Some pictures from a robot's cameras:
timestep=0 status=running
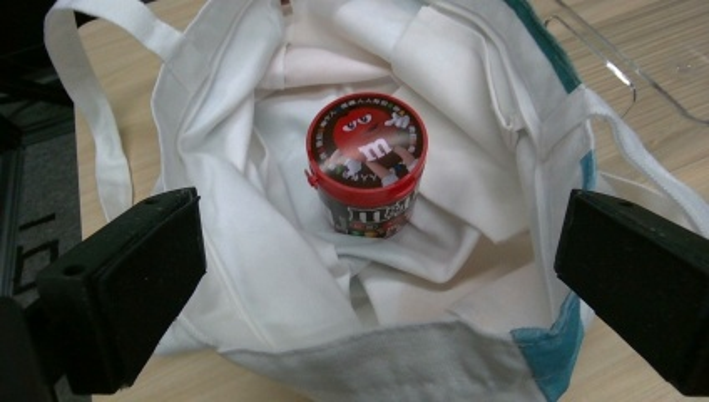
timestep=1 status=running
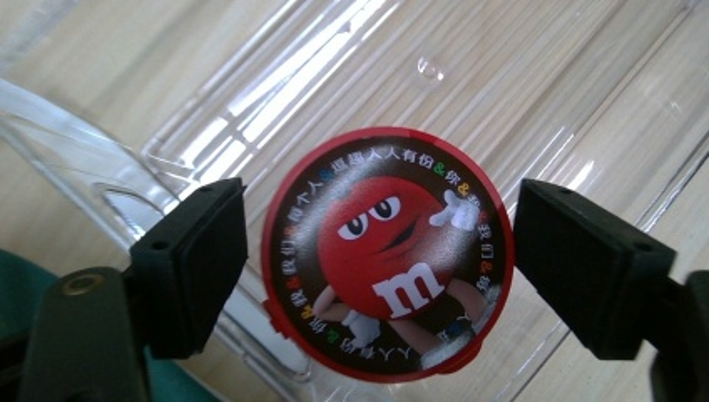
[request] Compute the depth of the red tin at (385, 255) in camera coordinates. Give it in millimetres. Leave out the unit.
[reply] 80
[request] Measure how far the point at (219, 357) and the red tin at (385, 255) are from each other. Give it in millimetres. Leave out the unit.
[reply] 125
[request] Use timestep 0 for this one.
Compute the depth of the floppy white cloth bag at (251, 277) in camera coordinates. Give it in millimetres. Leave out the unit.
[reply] 180
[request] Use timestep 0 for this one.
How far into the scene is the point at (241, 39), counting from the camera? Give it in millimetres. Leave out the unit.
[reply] 265
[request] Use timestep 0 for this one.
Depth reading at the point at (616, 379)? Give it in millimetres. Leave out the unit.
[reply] 203
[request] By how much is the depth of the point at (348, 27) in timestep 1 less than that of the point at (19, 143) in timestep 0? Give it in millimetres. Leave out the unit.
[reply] 960
